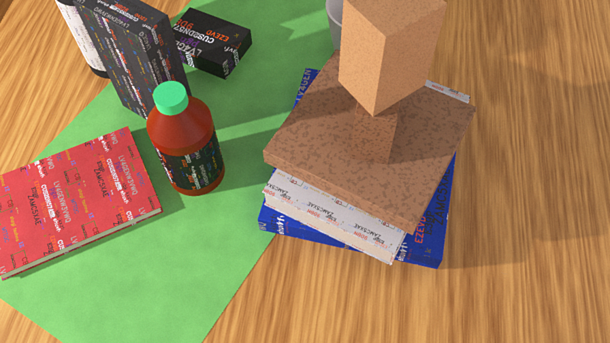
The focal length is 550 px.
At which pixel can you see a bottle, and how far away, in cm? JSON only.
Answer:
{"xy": [185, 140], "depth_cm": 52.9}

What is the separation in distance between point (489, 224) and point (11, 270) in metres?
0.498

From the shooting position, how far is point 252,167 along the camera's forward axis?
634 mm

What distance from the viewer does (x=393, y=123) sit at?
482 mm

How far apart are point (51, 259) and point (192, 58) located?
0.288 metres

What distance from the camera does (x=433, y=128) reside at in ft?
1.845

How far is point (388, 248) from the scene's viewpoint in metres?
0.522

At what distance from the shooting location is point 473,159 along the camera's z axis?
2.089ft

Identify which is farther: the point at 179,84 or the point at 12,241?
the point at 12,241

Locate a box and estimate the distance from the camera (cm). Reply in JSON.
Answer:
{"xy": [210, 42], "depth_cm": 69.5}

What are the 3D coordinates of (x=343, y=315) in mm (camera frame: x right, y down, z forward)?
(38, 142, 547)

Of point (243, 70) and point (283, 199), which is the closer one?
point (283, 199)

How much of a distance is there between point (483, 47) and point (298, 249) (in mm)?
369

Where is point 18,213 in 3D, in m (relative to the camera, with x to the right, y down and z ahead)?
(-0.307, 0.045, 0.593)

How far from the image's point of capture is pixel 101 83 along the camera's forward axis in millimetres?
699

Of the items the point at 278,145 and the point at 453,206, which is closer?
the point at 278,145

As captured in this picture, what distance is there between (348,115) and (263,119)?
13.5 cm

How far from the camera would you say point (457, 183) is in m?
0.621

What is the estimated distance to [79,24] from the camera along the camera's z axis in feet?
2.040
